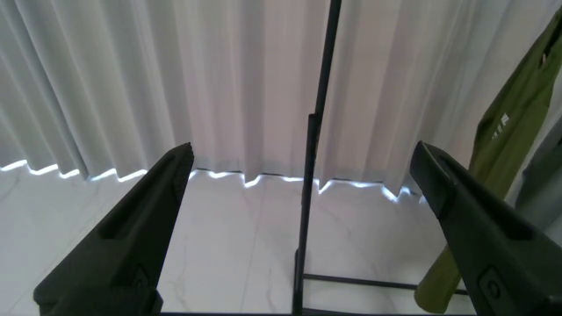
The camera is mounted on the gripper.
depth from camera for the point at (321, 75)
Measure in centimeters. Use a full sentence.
The distance between the lens and the point at (321, 75) is 58.7 centimeters.

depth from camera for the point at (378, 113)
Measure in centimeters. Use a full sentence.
The distance between the lens and the point at (378, 113) is 143.4 centimeters.

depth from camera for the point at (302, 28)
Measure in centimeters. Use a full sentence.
The distance between the lens and the point at (302, 28) is 123.6 centimeters.

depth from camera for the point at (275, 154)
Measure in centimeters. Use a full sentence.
The distance between the lens and the point at (275, 154) is 165.1 centimeters.

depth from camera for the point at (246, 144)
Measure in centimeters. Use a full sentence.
The distance between the lens and the point at (246, 144) is 151.2 centimeters.

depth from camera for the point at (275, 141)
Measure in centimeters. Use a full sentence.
The distance between the lens and the point at (275, 141) is 159.9 centimeters.

